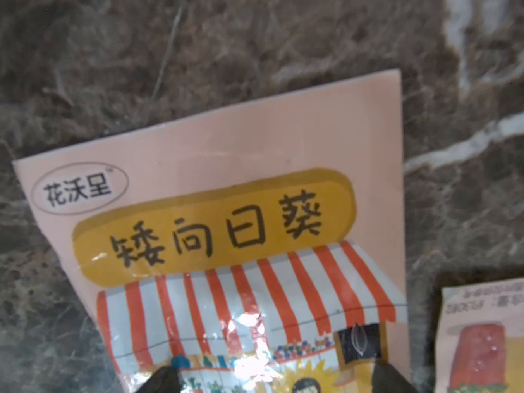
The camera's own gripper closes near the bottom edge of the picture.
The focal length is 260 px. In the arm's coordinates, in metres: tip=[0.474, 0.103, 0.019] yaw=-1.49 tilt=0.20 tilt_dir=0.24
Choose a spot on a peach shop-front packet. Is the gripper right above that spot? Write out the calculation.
Peach shop-front packet: at (225, 225)
Spot straight below the gripper: (276, 377)
Offset right in the picture ≈ -0.016 m
Offset up in the picture ≈ 0.054 m
Picture right, in the arm's axes = (cos(yaw), sin(yaw)) = (cos(-1.49), sin(-1.49)) = (0.081, -0.997)
Picture up, in the arm's axes = (-sin(yaw), cos(yaw)) = (0.997, 0.081)
Move = offset right · picture right + offset up · picture up = -0.016 · (0.081, -0.997) + 0.054 · (0.997, 0.081) = (0.053, 0.020) m
New position = tip + move = (0.474, 0.103) + (0.053, 0.020) = (0.527, 0.123) m
Distance to move = √(0.053² + 0.020²) = 0.057 m
Lined up (within 0.02 m)? 0.057 ≥ 0.02, so no
